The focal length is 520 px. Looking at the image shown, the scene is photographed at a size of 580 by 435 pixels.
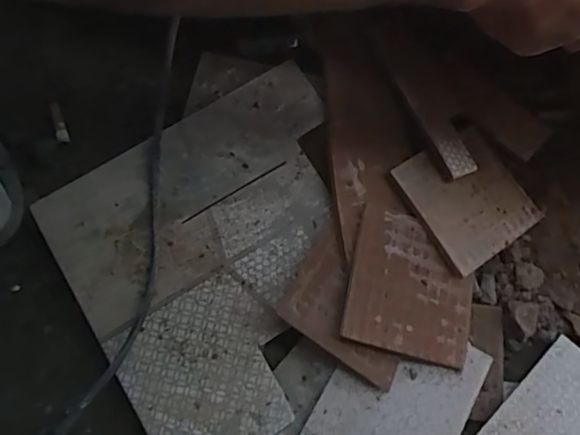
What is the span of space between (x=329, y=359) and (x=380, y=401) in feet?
0.156

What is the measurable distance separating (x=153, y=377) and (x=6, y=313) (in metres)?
0.133

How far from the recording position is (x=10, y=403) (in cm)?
40.6

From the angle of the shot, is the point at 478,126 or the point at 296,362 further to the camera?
the point at 478,126

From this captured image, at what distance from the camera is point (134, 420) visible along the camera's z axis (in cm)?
38.5

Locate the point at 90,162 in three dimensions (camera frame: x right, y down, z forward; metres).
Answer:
(-0.167, -0.046, 0.432)

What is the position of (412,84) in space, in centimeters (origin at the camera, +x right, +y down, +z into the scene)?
(10.0, -10.8, 42.3)

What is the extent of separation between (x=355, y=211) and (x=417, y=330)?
98 mm

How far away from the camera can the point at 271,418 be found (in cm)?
37.7

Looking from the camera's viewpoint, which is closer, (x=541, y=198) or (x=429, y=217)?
(x=429, y=217)

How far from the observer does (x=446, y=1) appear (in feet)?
0.800

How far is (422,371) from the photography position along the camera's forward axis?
385 mm

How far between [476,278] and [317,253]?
134 mm

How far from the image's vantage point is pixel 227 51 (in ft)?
1.474

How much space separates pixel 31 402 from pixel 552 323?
40.9 cm

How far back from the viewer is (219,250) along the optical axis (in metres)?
0.402

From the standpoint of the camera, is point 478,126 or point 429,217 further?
point 478,126

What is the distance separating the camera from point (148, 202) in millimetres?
407

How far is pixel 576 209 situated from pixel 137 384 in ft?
1.242

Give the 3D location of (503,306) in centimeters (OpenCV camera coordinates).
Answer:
(16.9, 7.1, 41.0)

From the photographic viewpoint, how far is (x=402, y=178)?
40.2 cm
